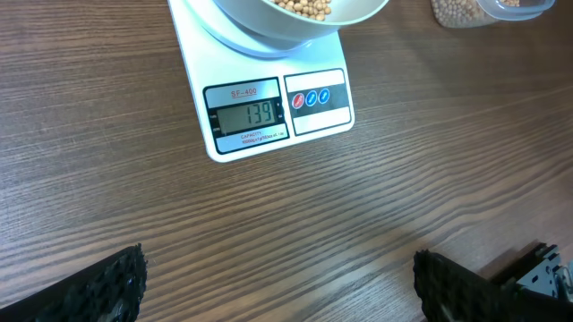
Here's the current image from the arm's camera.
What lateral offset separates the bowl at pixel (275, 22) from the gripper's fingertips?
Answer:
Close to 0.8 centimetres to the left.
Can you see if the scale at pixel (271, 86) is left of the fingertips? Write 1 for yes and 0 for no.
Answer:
1
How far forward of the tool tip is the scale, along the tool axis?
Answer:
Something like 18.5 centimetres.
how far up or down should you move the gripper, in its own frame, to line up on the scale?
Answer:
Move 2.0 centimetres up.
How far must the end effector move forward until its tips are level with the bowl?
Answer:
The bowl: 13.7 centimetres.
